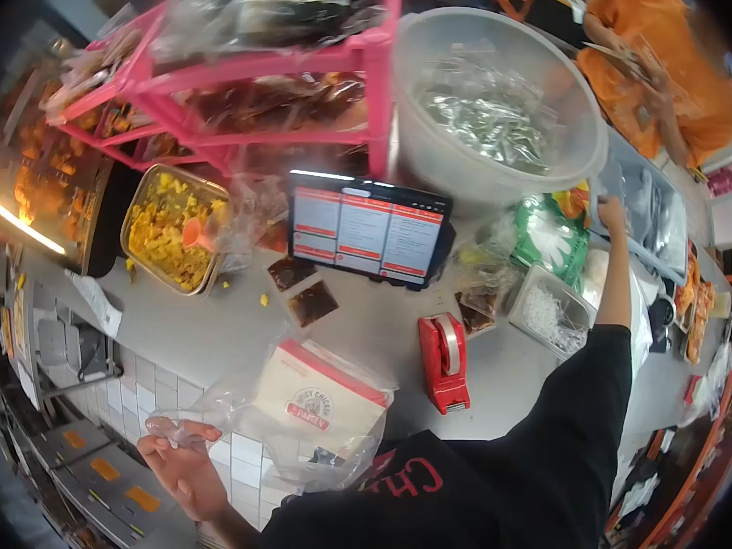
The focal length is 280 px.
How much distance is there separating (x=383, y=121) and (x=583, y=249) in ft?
1.444

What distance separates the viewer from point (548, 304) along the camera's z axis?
40.3cm

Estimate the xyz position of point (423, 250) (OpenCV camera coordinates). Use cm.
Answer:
(9.1, -3.7, 43.6)

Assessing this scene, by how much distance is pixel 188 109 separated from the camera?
0.302m

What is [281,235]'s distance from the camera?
495mm

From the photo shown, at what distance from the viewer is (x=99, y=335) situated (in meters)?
1.158

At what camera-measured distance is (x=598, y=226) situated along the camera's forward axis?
0.388 m

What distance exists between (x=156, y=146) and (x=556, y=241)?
0.876m

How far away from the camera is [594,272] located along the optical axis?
0.414 metres

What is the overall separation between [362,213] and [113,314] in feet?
2.197

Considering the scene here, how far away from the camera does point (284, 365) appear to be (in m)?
0.370

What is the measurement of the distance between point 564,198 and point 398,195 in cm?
30.7

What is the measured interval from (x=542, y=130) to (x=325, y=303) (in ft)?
1.594

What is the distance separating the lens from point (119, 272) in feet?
1.647

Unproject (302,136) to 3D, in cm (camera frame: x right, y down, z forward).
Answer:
(-7.4, -16.3, 29.8)

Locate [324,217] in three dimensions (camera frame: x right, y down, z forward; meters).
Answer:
(-0.065, -0.091, 0.438)

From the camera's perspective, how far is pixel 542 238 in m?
0.428

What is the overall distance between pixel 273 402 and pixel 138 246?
436 millimetres
